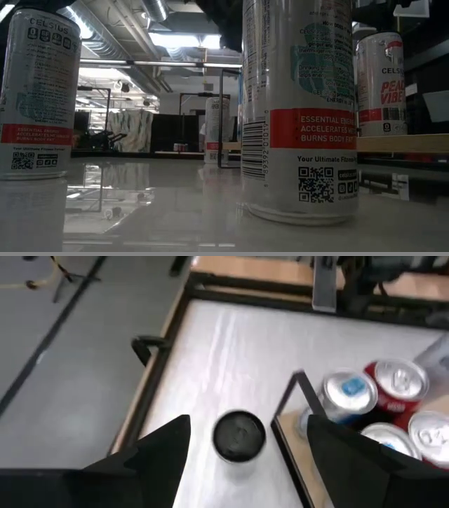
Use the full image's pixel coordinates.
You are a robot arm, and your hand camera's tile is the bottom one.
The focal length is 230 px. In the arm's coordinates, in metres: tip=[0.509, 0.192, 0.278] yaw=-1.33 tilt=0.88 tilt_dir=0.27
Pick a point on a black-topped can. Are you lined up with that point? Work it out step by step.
Black-topped can: at (239, 439)
Going straight down, the gripper lands at: (240, 486)
Gap right in the picture: about -0.003 m
Gap up in the picture: about 0.027 m
Picture right, in the arm's axes = (cos(yaw), sin(yaw)) = (cos(-1.33), sin(-1.33)) = (0.238, -0.971)
Picture up, in the arm's axes = (-sin(yaw), cos(yaw)) = (0.971, 0.238)
Move = gap right * picture right + gap up * picture up = -0.003 * (0.238, -0.971) + 0.027 * (0.971, 0.238) = (0.026, 0.009) m
Target = tip + move = (0.509, 0.192) + (0.026, 0.009) = (0.535, 0.201) m
Distance to move = sqrt(0.026^2 + 0.009^2) = 0.028 m
Lined up (within 0.02 m)? 0.028 >= 0.02, so no
